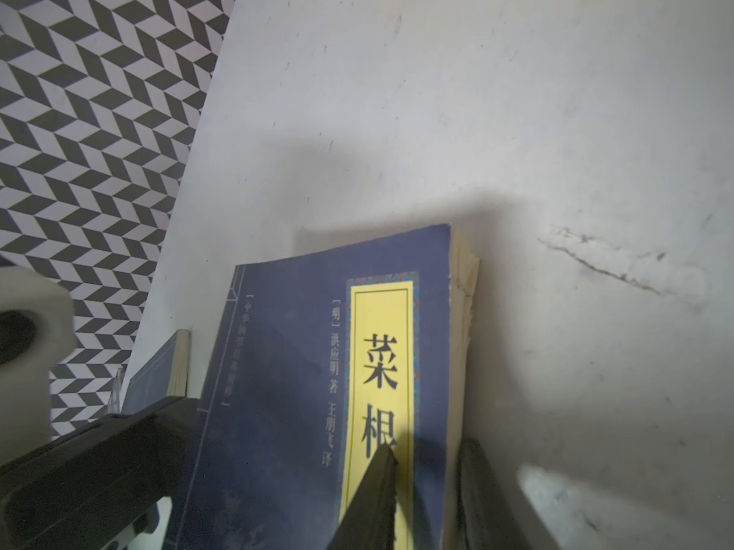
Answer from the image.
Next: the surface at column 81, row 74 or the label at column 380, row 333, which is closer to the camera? The label at column 380, row 333
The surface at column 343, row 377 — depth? ~10.6 cm
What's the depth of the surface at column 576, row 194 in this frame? ~8.5 cm
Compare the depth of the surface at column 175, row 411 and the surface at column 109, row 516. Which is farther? The surface at column 175, row 411
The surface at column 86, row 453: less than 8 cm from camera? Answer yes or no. No
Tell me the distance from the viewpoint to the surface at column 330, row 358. ~11.5 cm
